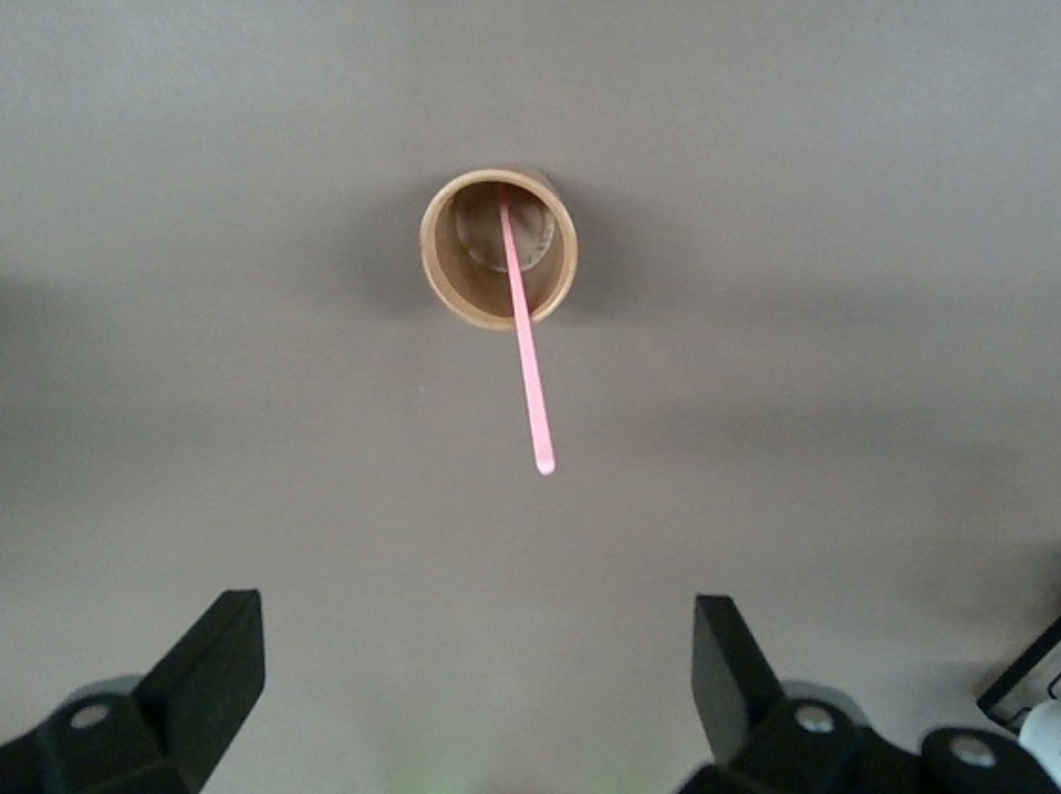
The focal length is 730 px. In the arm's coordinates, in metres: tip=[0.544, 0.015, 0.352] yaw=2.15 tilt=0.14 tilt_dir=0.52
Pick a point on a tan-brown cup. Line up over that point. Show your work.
Tan-brown cup: pixel (477, 293)
Spot straight below the gripper: (517, 301)
Offset right in the picture: about -0.022 m
Offset up in the picture: about 0.020 m
Picture right, in the arm's axes = (cos(yaw), sin(yaw)) = (cos(2.15), sin(2.15)) = (-0.547, 0.837)
Picture up, in the arm's axes = (-sin(yaw), cos(yaw)) = (-0.837, -0.547)
Move = offset right * picture right + offset up * picture up = -0.022 * (-0.547, 0.837) + 0.020 * (-0.837, -0.547) = (-0.005, -0.029) m
New position = tip + move = (0.544, 0.015) + (-0.005, -0.029) = (0.539, -0.014) m
Distance to move = sqrt((-0.005)^2 + (-0.029)^2) = 0.029 m
Already lined up (within 0.02 m)? 0.029 >= 0.02, so no
